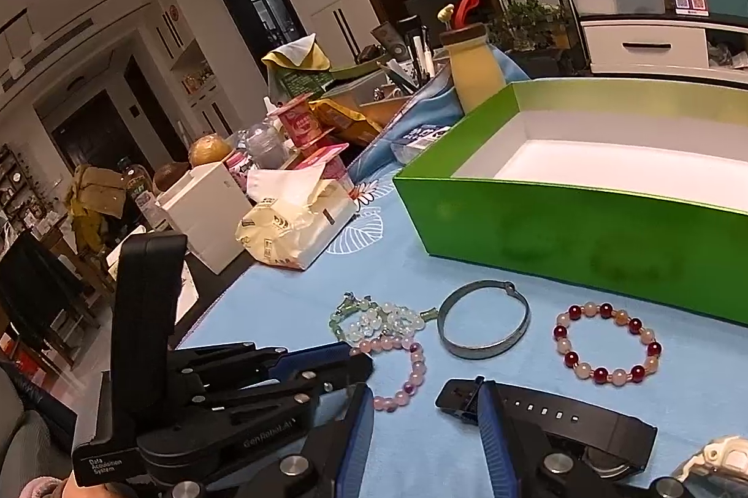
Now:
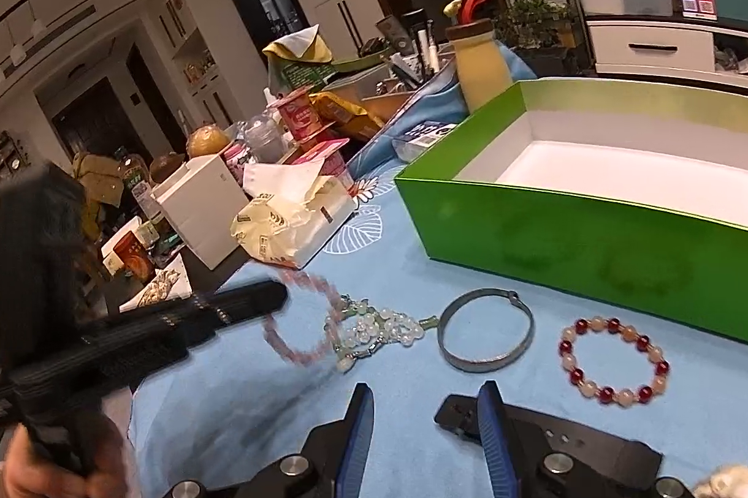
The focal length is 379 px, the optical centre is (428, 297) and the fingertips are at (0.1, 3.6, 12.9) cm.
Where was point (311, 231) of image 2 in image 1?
[314, 233]
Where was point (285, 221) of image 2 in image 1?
[289, 224]
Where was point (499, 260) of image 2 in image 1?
[496, 254]
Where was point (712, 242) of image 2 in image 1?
[702, 226]
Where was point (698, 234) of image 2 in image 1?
[689, 219]
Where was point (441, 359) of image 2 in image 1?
[441, 348]
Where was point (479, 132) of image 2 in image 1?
[474, 132]
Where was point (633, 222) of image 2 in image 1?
[625, 211]
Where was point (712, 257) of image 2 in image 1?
[702, 241]
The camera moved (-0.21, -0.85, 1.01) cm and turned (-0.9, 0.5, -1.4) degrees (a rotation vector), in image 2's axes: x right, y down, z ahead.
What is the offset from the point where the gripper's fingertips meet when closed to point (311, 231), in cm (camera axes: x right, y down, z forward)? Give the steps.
Match in image 1: (314, 233)
Lens distortion: small
Without the rotation = (314, 233) rotated by (0.9, -0.5, 1.4) degrees = (312, 224)
Parallax in y = 224 - 231 = -7 px, too small to triangulate
Depth by eye ~ 34.8 cm
Right of the camera ~ -11.3 cm
Down from the camera ~ -6.3 cm
Offset = (right, down, depth) - fingertips = (-11.3, -6.3, 34.8) - (0.1, 3.6, 12.9) = (-11.4, -9.9, 21.9) cm
Is that point where the fingertips would close? no
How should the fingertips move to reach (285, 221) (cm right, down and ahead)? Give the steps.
Match in image 1: (289, 224)
Lens distortion: small
Without the rotation = (289, 224) rotated by (0.9, -0.5, 1.4) degrees = (287, 214)
Parallax in y = 214 - 221 = -7 px, too small to triangulate
Depth by eye ~ 33.2 cm
Right of the camera ~ -13.4 cm
Down from the camera ~ -7.1 cm
Offset = (right, down, depth) - fingertips = (-13.4, -7.1, 33.2) - (0.1, 3.6, 12.9) = (-13.5, -10.7, 20.3) cm
Is that point where the fingertips would close? no
